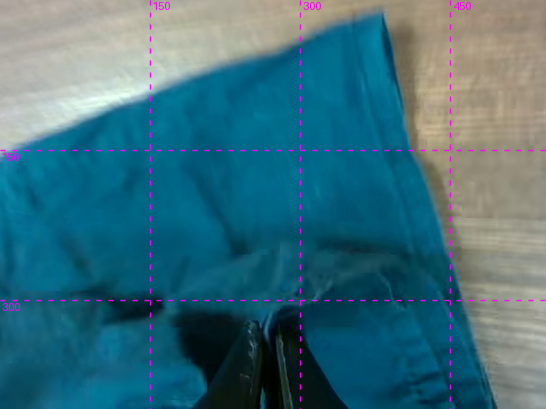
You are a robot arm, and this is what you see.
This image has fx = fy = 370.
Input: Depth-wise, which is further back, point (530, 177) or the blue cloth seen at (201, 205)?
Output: The blue cloth seen at (201, 205)
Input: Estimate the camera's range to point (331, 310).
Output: Approximately 15.2 centimetres
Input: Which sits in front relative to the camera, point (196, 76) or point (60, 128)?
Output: Point (196, 76)
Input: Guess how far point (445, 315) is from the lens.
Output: Approximately 14.0 centimetres
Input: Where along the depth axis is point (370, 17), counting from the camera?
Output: Approximately 15.2 centimetres
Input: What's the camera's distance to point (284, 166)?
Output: Approximately 16.4 centimetres
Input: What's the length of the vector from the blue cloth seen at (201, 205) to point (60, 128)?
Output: Approximately 12.0 centimetres
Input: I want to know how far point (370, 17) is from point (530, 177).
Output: Approximately 9.0 centimetres
